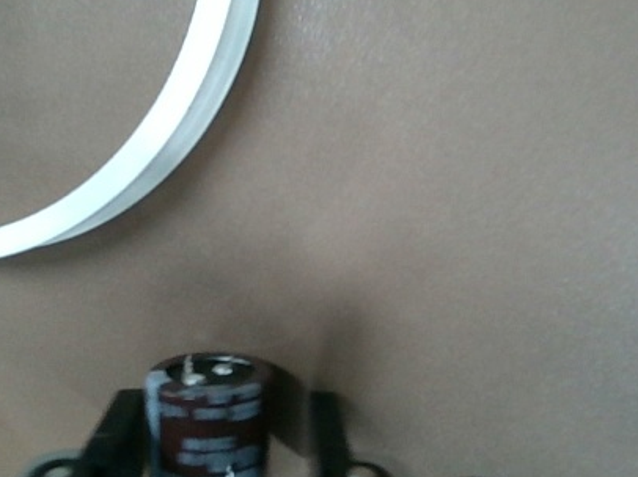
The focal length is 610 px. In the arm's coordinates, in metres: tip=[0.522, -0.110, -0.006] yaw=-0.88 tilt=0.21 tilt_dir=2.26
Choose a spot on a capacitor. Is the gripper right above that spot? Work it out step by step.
Capacitor: at (208, 466)
Spot straight below the gripper: (224, 445)
Error right in the image ≈ 0.004 m
Error up in the image ≈ 0.010 m (measured in the arm's xy plane; from this camera angle, the point appears below the landing spot)
Image right, in the arm's axes = (cos(yaw), sin(yaw)) = (cos(-0.88), sin(-0.88)) = (0.637, -0.771)
Image up, in the arm's axes = (-sin(yaw), cos(yaw)) = (0.771, 0.637)
Move = error right · image right + error up · image up = 0.004 · (0.637, -0.771) + 0.010 · (0.771, 0.637) = (0.010, 0.003) m
New position = tip + move = (0.522, -0.110) + (0.010, 0.003) = (0.532, -0.107) m
Distance to move = √(0.010² + 0.003²) = 0.010 m
Lined up (within 0.02 m)? 0.010 < 0.02, so yes
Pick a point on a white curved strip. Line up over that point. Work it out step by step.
White curved strip: at (148, 170)
Spot straight below the gripper: (224, 445)
Error right in the image ≈ -0.011 m
Error up in the image ≈ 0.075 m
Image right, in the arm's axes = (cos(yaw), sin(yaw)) = (cos(-0.88), sin(-0.88)) = (0.637, -0.771)
Image up, in the arm's axes = (-sin(yaw), cos(yaw)) = (0.771, 0.637)
Move = error right · image right + error up · image up = -0.011 · (0.637, -0.771) + 0.075 · (0.771, 0.637) = (0.051, 0.056) m
New position = tip + move = (0.522, -0.110) + (0.051, 0.056) = (0.573, -0.054) m
Distance to move = √(0.051² + 0.056²) = 0.076 m
Lined up already (within 0.02 m)? 0.076 ≥ 0.02, so no
